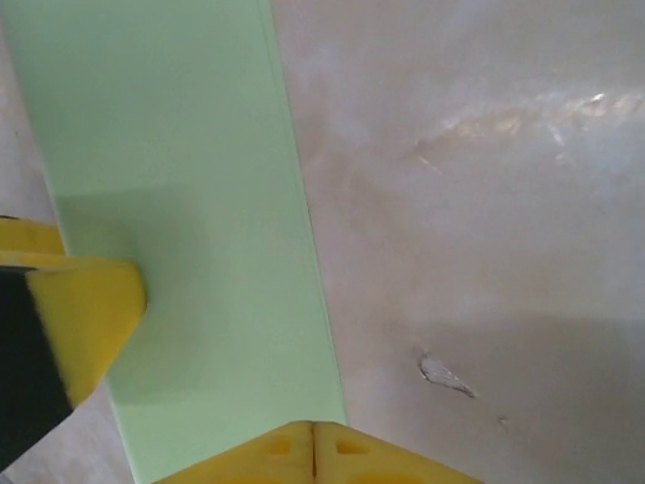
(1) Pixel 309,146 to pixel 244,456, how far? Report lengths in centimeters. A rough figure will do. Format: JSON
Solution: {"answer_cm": 6}
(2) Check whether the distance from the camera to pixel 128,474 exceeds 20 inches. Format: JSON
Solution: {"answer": false}
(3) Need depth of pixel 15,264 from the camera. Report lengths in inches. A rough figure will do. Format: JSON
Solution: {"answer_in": 4}
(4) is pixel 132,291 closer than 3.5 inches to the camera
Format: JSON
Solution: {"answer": false}
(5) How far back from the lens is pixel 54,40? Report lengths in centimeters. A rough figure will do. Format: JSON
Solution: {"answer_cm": 16}
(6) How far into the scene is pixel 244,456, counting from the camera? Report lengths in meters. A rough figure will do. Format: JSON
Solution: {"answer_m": 0.07}
